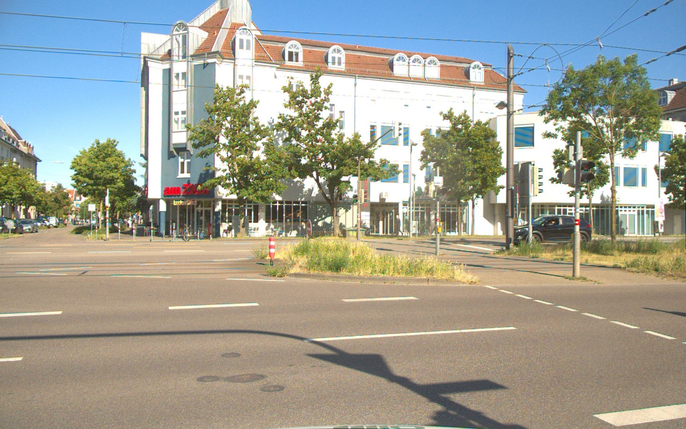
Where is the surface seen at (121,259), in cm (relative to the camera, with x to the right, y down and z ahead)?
(-788, 161, 2000)

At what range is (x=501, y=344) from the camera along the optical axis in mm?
6953

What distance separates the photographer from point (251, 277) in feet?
44.7

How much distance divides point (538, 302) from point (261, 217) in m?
40.2

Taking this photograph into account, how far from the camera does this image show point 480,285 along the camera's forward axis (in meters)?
12.6

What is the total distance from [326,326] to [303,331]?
0.46m

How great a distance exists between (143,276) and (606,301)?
402 inches

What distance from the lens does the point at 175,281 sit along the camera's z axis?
12.9m

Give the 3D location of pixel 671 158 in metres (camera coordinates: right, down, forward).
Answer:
(24.94, -3.84, 44.52)

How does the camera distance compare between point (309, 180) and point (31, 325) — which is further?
point (309, 180)

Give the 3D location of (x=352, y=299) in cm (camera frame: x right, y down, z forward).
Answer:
(8, 152, 1044)

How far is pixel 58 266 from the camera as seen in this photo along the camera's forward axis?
17.3m

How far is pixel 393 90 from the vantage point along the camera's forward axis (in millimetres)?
53246

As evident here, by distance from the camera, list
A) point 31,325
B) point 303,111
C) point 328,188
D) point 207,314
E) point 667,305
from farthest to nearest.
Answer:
point 303,111, point 328,188, point 667,305, point 207,314, point 31,325

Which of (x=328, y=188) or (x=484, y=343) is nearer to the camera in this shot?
(x=484, y=343)

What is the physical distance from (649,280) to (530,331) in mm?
7973

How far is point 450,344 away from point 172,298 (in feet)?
18.4

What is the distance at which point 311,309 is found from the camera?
9290mm

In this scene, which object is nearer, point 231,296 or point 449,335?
point 449,335

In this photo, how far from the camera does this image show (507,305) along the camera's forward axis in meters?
9.90

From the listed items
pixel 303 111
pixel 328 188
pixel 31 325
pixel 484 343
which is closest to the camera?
pixel 484 343

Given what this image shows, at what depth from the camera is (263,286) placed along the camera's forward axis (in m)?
12.1

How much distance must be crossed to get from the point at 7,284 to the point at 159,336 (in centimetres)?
734
